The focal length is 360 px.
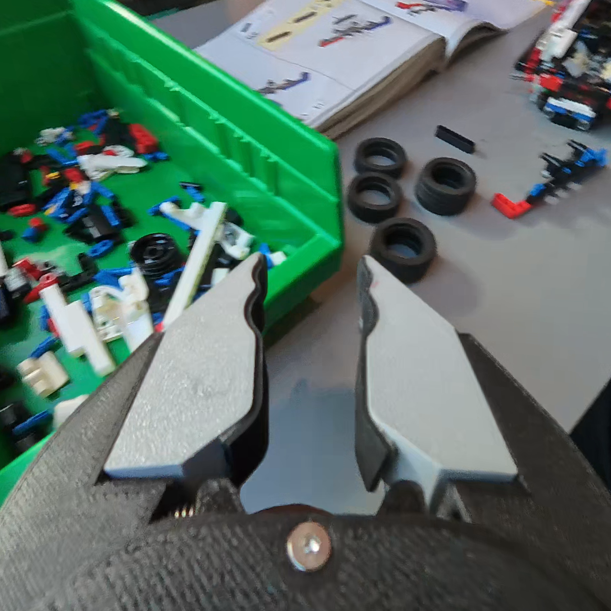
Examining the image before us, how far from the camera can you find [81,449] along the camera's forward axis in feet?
0.22

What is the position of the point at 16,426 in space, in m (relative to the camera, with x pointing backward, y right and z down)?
(-0.192, -0.148, 0.062)

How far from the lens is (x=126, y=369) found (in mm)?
84

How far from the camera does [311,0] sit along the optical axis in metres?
0.39

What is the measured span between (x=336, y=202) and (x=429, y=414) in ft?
0.43

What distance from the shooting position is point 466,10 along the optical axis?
0.45m

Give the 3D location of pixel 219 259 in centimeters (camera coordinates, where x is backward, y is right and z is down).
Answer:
(-24.7, -5.8, -3.2)

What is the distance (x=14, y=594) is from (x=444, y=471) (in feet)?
0.21

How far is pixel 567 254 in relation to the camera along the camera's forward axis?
0.26 meters

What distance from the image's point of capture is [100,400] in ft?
0.25

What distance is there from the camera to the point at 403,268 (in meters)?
0.23

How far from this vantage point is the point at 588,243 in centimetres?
26.7

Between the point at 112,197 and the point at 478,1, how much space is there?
1.756ft

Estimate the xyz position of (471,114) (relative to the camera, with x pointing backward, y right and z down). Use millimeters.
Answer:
(-346, 164, -187)

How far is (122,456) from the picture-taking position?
6.7 cm
